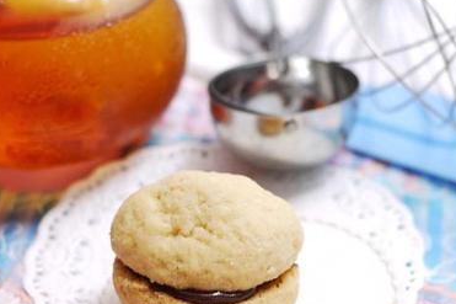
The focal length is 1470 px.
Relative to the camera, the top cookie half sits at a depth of 41 cm.
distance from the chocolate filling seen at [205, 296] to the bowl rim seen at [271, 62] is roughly 14 cm
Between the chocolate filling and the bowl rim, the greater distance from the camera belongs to the bowl rim.
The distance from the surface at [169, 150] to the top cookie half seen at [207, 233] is 11 cm.
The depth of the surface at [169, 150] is 52 cm.
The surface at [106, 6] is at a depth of 47 cm.
